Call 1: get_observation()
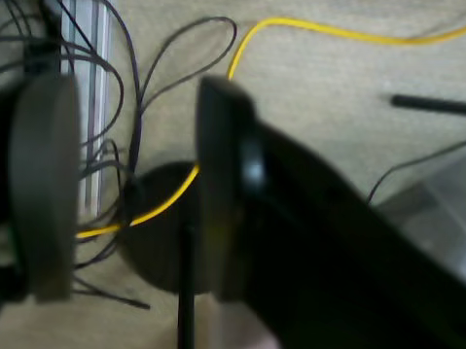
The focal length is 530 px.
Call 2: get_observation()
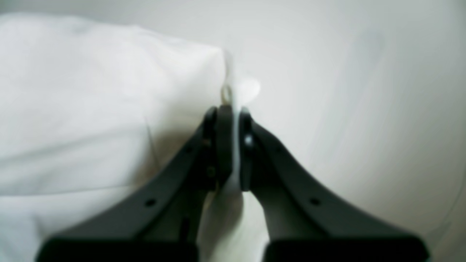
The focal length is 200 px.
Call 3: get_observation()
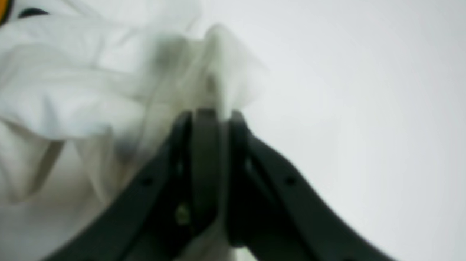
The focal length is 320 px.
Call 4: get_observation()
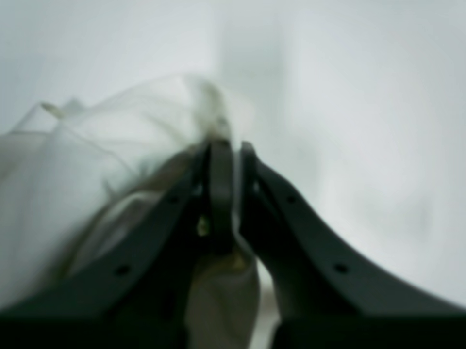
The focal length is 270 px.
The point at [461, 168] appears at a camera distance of 17.0 cm.
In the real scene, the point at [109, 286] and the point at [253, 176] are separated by 5.8 cm, point to point.
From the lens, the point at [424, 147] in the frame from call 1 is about 82.5 cm away.
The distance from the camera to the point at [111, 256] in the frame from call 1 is 84.9 cm.
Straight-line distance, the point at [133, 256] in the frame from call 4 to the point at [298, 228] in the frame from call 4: 4.2 cm.
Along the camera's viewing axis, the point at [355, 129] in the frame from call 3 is 28.6 cm out.
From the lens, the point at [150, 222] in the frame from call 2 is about 5.2 cm away.
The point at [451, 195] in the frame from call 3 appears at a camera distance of 29.7 cm.
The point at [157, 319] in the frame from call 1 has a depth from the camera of 90.2 cm.
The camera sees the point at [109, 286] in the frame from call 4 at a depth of 5.4 cm.
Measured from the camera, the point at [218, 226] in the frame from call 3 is 10.0 cm away.
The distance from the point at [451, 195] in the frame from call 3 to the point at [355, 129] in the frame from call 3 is 11.0 cm.
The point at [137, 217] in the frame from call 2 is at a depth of 5.4 cm.
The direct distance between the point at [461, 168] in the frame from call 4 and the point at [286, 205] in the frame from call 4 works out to 15.9 cm.
